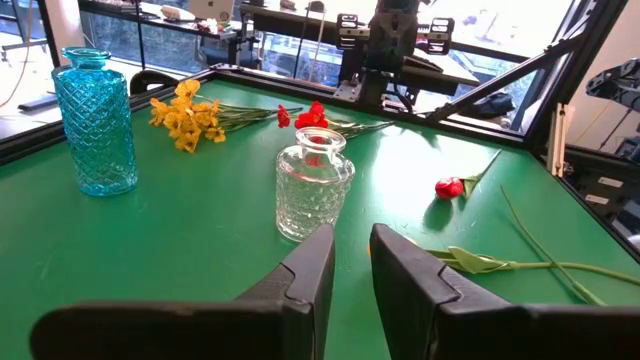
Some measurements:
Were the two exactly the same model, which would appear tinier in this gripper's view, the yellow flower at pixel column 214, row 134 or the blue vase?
the yellow flower
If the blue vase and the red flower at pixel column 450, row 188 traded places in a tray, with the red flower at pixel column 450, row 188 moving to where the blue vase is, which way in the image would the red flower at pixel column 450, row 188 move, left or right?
left
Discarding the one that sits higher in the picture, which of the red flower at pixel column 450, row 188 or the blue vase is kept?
the red flower
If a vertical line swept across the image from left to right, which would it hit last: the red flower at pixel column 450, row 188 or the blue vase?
the red flower
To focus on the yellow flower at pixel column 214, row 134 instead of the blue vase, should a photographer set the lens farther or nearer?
farther
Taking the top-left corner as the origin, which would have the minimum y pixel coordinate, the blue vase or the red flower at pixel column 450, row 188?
the blue vase
